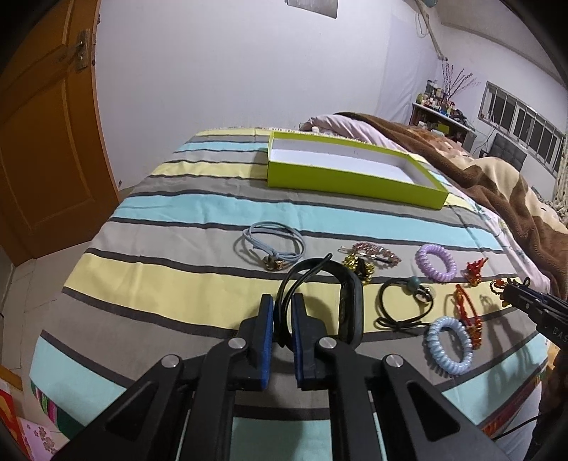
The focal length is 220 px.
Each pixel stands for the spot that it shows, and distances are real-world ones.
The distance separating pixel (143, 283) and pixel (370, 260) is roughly 19.7cm.
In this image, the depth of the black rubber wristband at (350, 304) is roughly 12.5cm.
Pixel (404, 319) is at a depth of 14.6cm.
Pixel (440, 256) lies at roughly 20.1cm from the camera.
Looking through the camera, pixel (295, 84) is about 114.2cm away.
